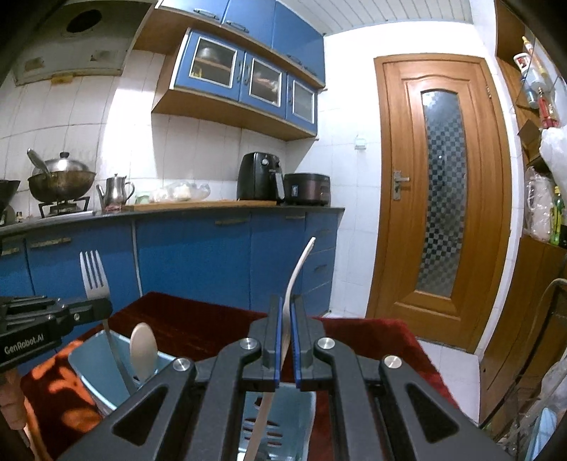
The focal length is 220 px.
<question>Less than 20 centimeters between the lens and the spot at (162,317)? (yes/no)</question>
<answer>No.</answer>
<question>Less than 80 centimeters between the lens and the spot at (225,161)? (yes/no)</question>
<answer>No.</answer>
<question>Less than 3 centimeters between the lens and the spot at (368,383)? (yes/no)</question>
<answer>No.</answer>
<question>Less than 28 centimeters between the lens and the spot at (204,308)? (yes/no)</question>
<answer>No.</answer>
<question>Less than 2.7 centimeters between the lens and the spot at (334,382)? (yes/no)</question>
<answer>No.</answer>
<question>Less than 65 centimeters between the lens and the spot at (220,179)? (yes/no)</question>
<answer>No.</answer>
